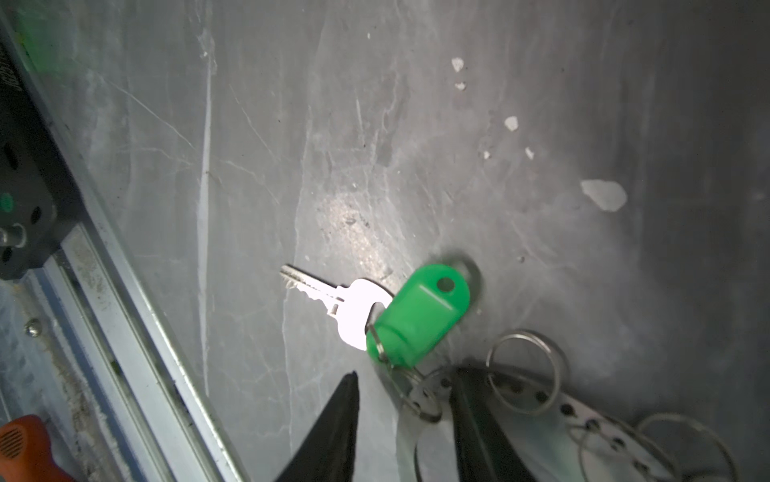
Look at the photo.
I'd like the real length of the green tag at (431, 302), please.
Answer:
roughly 3.8cm
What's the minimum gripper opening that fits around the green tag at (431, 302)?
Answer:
roughly 2.1cm
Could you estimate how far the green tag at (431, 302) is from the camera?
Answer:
roughly 9.1cm
